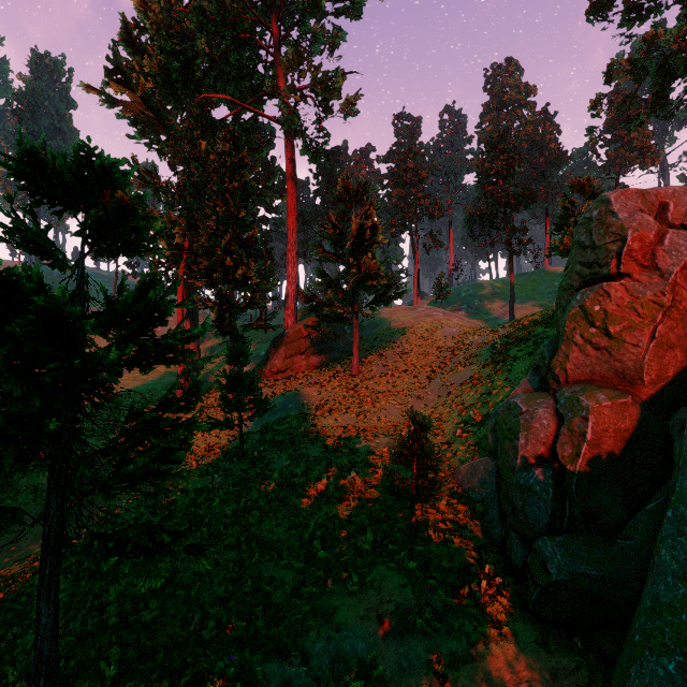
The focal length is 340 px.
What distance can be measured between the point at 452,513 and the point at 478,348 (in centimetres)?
1721

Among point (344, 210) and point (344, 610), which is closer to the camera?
point (344, 610)

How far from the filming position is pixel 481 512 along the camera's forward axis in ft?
36.1

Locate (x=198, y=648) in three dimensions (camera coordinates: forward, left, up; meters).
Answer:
(7.54, 3.19, -6.70)

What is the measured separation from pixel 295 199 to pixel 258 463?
95.2 ft

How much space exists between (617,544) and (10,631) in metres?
15.3

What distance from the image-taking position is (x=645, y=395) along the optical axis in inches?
366

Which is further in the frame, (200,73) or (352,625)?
(200,73)

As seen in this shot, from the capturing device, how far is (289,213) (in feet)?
120

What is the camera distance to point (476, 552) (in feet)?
31.4

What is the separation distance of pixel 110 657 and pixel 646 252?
55.1 ft

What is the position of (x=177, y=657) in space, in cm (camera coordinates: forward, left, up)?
(745, 359, -681)

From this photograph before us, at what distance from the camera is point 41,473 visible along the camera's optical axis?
21.2m

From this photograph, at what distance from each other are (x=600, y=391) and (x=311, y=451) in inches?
473

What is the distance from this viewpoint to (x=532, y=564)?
8.16 m

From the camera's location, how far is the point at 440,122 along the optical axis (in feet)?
260

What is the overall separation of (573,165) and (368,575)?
96.9 metres

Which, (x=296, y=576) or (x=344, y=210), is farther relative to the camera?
(x=344, y=210)

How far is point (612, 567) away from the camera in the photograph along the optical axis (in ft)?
24.0

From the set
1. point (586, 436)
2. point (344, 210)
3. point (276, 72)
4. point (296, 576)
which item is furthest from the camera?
point (276, 72)

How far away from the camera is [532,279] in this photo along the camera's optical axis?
6153cm

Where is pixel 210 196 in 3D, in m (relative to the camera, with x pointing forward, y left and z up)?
(34.28, 13.23, 14.62)

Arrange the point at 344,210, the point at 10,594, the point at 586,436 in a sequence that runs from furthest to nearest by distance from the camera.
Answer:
the point at 344,210
the point at 10,594
the point at 586,436
